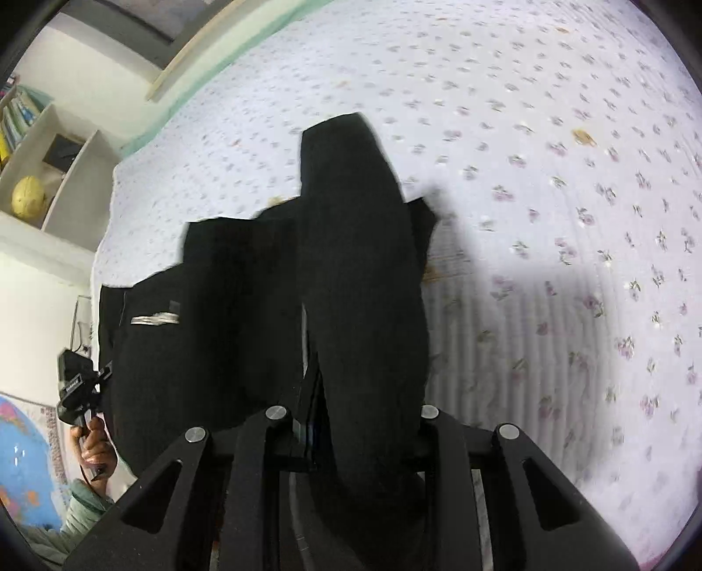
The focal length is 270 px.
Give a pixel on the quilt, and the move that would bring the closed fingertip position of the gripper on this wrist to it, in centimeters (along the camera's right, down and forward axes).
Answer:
(571, 219), offset (15.5, -8.9, 1.0)

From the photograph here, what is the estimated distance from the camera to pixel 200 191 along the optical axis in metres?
0.438

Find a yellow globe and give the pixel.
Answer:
(28,195)

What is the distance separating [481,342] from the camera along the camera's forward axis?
161 millimetres

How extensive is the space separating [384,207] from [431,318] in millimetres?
96

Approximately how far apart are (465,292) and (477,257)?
1.06 inches

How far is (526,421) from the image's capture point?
0.434 ft

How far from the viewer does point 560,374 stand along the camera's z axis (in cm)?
12.8

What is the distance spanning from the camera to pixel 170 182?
552 mm

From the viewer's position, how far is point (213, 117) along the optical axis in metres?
0.529

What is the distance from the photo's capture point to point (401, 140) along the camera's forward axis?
234 millimetres

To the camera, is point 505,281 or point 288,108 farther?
point 288,108

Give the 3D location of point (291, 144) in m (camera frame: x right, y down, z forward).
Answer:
(-0.081, -0.206, 0.327)

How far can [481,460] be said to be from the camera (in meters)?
0.064

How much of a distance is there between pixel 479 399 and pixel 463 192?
15.2 centimetres

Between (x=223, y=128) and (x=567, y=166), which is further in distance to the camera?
(x=223, y=128)

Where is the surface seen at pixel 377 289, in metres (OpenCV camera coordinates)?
(0.010, -0.002, 0.100)

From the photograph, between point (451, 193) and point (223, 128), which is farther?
point (223, 128)

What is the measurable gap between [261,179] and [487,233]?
11.88 inches
